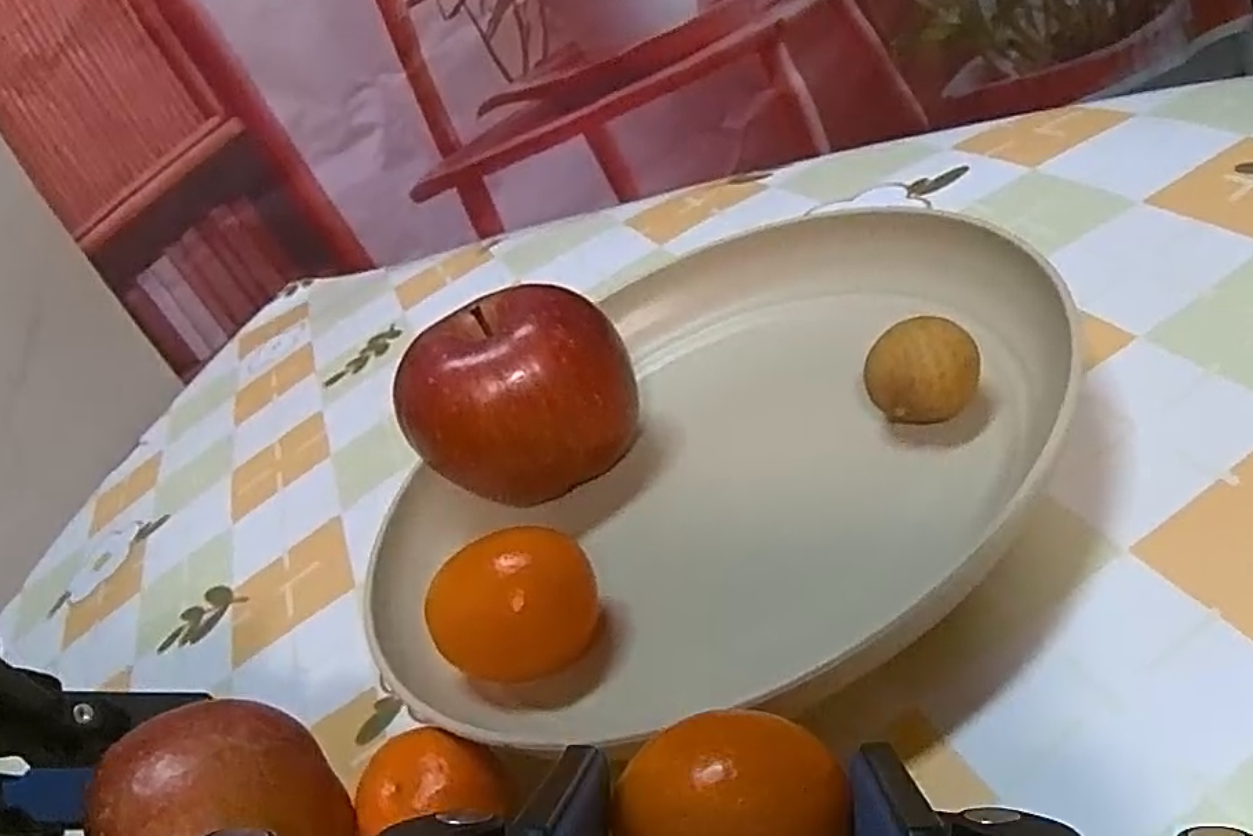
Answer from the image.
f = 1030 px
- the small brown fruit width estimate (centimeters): 3.0
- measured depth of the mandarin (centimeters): 23.3
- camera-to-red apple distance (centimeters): 26.7
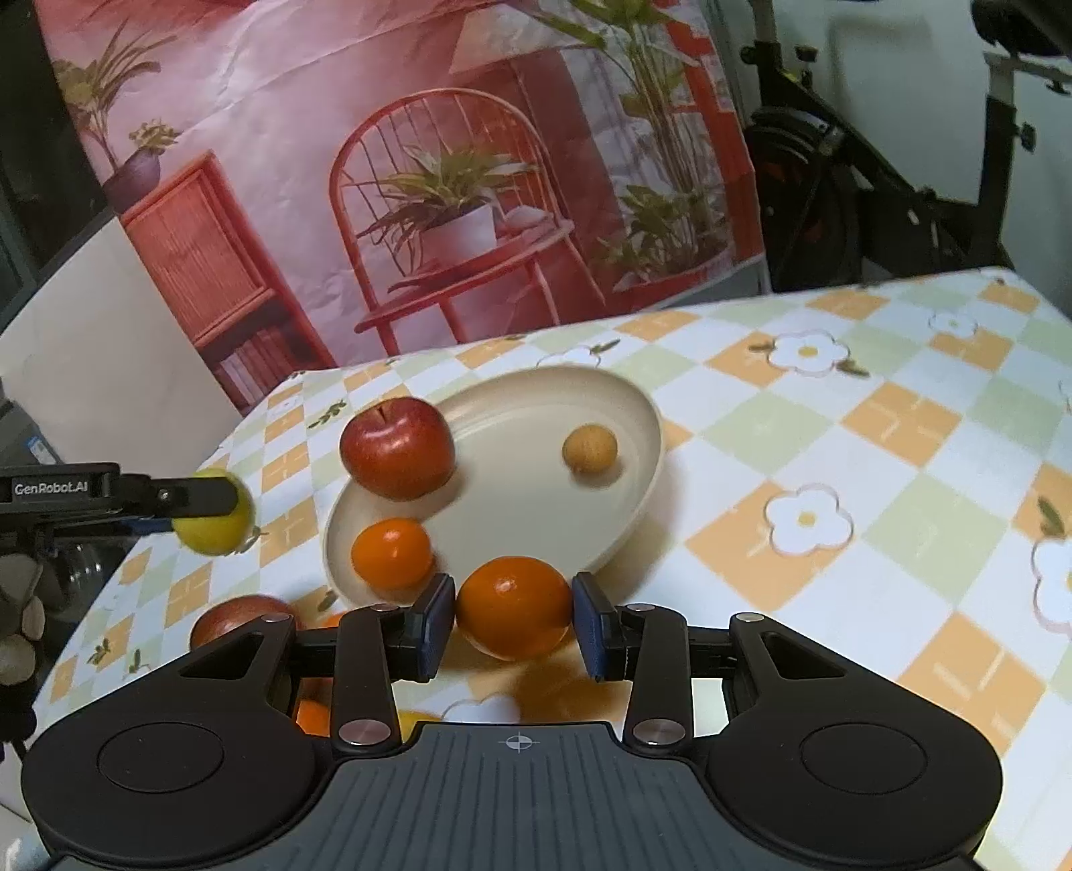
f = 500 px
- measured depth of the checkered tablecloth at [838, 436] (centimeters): 21.8
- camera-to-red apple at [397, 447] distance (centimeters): 27.5
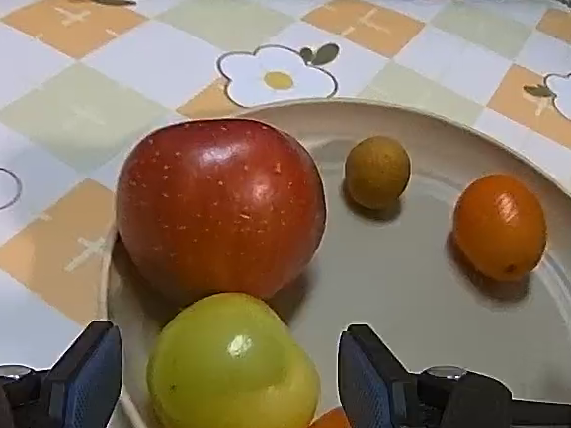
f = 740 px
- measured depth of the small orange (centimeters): 26.1
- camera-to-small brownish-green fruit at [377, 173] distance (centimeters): 28.1
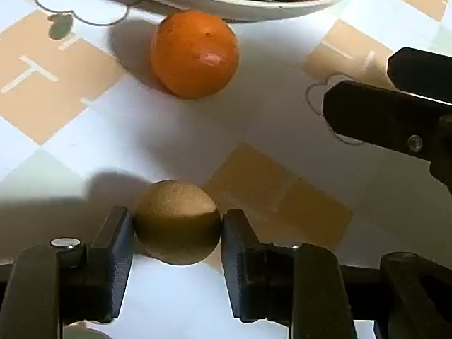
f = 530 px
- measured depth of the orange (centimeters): 20.8
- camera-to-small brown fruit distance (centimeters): 14.9
